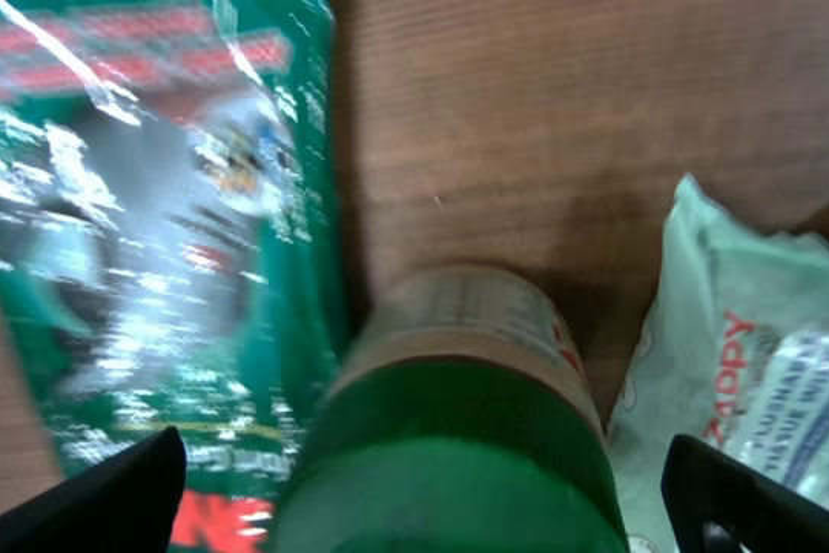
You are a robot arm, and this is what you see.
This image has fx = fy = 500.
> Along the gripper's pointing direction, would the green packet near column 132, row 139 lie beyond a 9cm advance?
nope
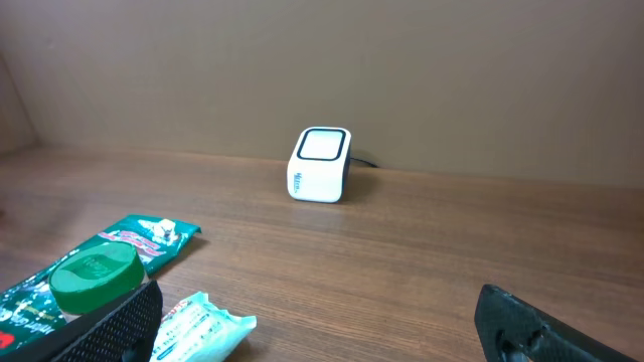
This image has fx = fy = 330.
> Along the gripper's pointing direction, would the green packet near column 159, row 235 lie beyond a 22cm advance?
yep
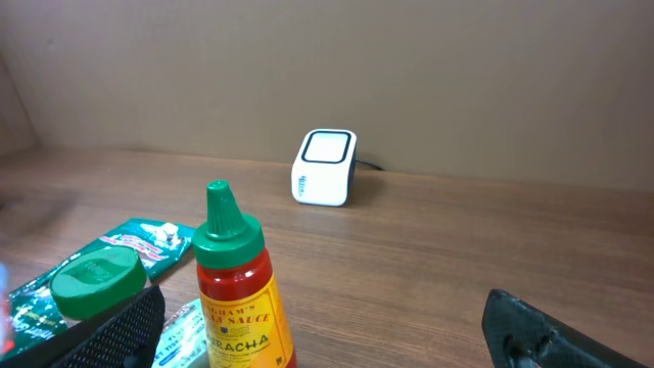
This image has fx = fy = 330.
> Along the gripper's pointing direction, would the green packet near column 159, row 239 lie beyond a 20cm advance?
yep
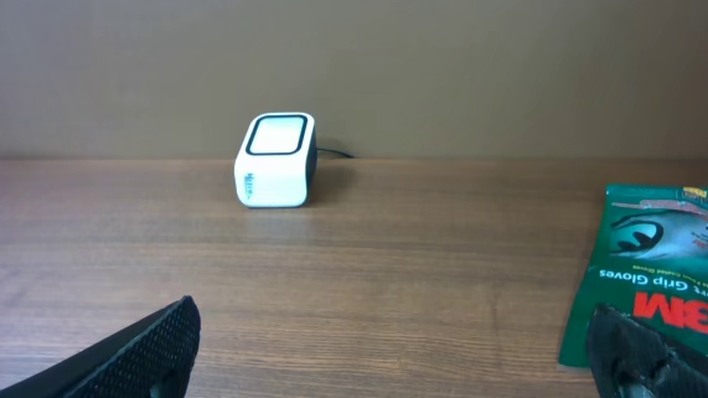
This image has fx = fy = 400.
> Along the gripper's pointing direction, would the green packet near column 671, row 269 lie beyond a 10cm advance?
yep
